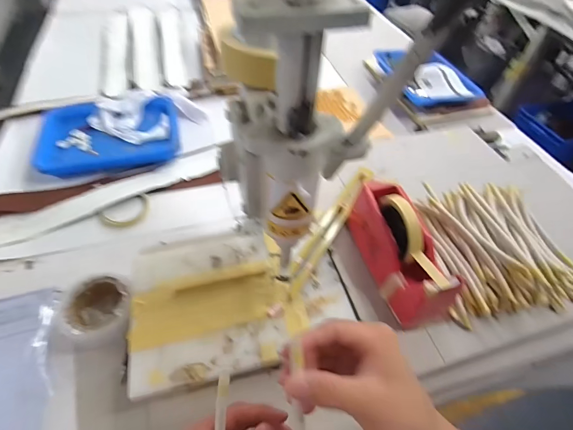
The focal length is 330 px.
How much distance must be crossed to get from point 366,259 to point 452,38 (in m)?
2.310

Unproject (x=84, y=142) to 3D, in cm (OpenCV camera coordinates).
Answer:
(-43.8, -15.7, 70.5)

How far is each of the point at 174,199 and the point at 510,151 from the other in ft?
2.491

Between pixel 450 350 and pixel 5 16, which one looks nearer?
pixel 450 350

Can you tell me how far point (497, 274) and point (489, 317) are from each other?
63mm

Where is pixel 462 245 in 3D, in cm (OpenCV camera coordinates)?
(26.2, 4.6, 48.6)

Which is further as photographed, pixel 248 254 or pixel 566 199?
pixel 566 199

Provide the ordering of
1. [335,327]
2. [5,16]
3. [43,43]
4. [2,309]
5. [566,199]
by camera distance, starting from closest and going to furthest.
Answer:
[335,327]
[2,309]
[566,199]
[43,43]
[5,16]

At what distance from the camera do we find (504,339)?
0.432 m

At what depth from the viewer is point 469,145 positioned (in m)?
0.725

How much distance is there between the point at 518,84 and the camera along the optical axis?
168.9 cm

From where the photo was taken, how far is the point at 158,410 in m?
0.422

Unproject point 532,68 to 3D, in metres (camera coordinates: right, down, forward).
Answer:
(1.200, -0.716, 1.590)

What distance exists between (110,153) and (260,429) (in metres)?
0.630

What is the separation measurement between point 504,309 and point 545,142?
176.2cm

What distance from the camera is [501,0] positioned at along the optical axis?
1655 mm

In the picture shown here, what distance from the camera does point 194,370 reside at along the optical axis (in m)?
0.402

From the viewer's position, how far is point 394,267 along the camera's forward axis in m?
0.443

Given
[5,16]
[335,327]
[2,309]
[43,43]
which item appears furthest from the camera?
[5,16]

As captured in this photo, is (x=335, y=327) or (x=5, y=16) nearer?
(x=335, y=327)

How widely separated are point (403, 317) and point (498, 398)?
2.783ft

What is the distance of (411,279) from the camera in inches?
16.57

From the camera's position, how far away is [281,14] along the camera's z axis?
0.201 metres
